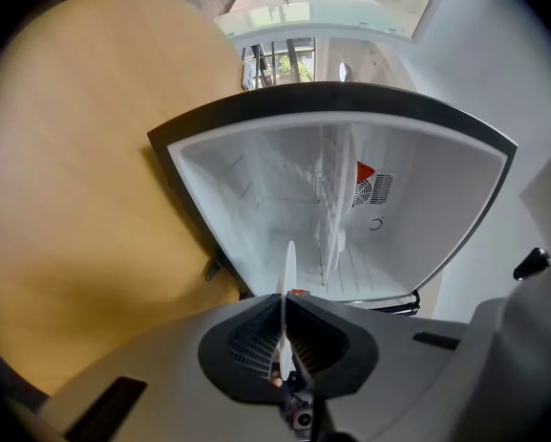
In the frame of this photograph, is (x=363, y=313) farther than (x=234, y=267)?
No

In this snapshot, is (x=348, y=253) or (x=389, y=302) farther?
(x=348, y=253)

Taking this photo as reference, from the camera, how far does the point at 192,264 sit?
20.5 centimetres

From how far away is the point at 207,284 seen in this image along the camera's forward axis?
0.784 ft

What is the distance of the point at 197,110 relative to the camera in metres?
0.105

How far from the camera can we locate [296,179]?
346mm

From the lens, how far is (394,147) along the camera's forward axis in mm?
260

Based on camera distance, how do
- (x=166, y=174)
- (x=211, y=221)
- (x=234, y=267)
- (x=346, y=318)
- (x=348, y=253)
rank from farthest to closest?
(x=348, y=253) > (x=234, y=267) > (x=211, y=221) > (x=166, y=174) > (x=346, y=318)

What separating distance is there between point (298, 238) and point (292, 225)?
0.165ft

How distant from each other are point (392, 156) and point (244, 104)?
0.357 metres

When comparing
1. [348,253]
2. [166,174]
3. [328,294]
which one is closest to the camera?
[166,174]

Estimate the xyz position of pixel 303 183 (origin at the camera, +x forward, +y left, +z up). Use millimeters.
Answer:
(351, -69, 95)

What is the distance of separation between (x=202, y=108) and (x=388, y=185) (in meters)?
0.425

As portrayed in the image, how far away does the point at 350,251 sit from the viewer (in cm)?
37.8

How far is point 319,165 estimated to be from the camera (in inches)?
12.32

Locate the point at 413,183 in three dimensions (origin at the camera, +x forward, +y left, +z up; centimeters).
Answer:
(28.4, -35.8, 10.1)

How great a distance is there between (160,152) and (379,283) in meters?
0.479

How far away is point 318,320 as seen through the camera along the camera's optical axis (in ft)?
0.220

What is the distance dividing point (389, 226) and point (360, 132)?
31.1 cm

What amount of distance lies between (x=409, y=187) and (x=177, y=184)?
0.505m

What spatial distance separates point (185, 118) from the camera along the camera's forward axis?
10.9cm

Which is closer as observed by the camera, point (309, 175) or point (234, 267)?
point (234, 267)

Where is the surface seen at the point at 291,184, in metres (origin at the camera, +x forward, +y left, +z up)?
(0.357, -0.040, 0.093)
